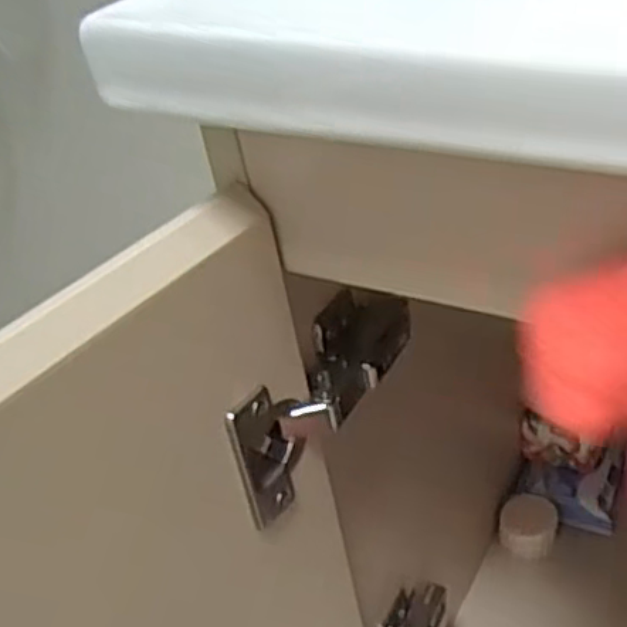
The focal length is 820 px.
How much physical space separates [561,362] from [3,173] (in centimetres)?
116.8

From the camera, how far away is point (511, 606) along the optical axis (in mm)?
589

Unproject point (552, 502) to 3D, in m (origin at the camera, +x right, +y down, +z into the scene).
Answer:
(0.180, 0.142, 0.615)

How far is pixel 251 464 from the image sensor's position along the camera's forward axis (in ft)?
1.101

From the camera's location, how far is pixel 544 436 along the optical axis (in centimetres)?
63.3

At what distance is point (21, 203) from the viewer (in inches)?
51.35

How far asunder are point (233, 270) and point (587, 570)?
0.435 m

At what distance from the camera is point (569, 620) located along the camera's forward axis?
583 millimetres

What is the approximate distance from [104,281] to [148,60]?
6.7cm

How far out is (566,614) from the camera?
585 mm

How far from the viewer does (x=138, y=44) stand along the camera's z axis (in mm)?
248

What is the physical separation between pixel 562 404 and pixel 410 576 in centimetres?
31.6

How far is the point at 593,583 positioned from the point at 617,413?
1.473 feet

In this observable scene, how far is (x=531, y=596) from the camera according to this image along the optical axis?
1.942ft

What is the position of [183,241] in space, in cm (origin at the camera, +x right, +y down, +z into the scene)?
(-4.1, -2.3, 26.9)

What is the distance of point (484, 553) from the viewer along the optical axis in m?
0.622

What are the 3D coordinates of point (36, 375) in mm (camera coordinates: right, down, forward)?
(-73, 16, 234)
